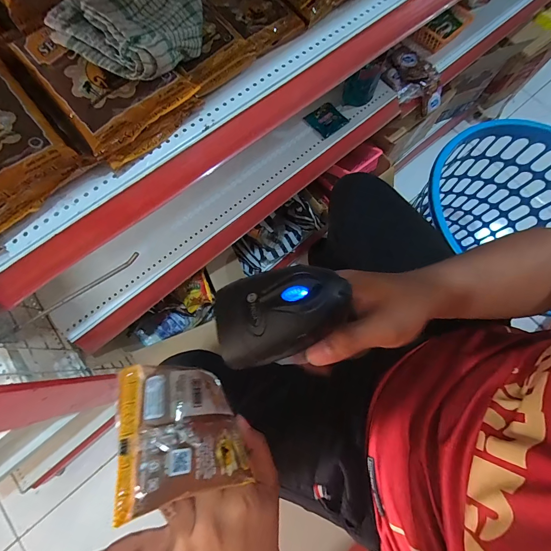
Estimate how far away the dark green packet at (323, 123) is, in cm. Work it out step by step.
Endpoints: (313, 129), (338, 110)
Physical size ≈ 7.2 cm
Size in the image = sqrt((338 - 313)^2 + (129 - 110)^2) = 31 px
Focal length ≈ 310 px
Depth = focal length * physical size / size in the image = 310 * 7.2 / 31 = 72.0 cm
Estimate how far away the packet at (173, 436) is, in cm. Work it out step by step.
Endpoints: (124, 367), (124, 525)
Physical size ≈ 12.3 cm
Size in the image = 525 - 367 = 158 px
Depth = focal length * physical size / size in the image = 310 * 12.3 / 158 = 24.1 cm
